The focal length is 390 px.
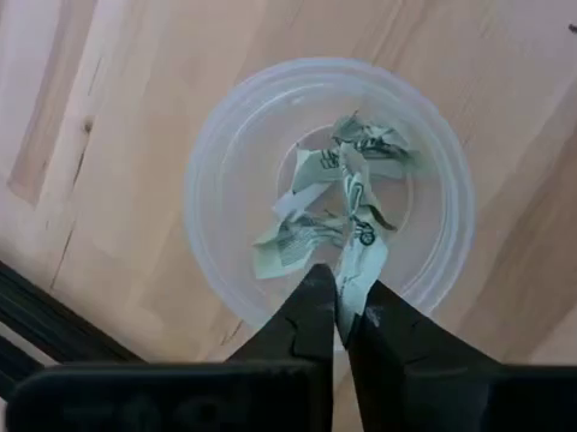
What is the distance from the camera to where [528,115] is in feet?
0.519

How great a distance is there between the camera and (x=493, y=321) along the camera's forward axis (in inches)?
6.95

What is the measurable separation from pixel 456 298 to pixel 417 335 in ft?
0.420

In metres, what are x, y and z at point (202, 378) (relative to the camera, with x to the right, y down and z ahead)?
(-0.008, 0.015, 0.036)

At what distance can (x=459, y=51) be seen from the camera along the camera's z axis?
16.2cm

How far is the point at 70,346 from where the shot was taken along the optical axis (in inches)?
9.42

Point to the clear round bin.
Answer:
(220, 143)

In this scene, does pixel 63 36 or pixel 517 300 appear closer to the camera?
pixel 517 300

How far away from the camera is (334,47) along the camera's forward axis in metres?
0.177

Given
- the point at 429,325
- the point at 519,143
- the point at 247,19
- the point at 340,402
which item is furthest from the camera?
the point at 340,402

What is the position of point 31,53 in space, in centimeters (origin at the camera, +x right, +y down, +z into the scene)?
(-14.4, -9.2, 22.5)

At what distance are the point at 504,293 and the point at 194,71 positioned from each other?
18.4 centimetres

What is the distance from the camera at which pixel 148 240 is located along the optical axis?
22.5 cm

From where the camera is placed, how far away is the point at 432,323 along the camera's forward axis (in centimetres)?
7.2

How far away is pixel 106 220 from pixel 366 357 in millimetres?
198

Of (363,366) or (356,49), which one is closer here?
(363,366)

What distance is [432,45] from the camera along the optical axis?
0.539 feet

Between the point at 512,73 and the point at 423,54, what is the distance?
37mm
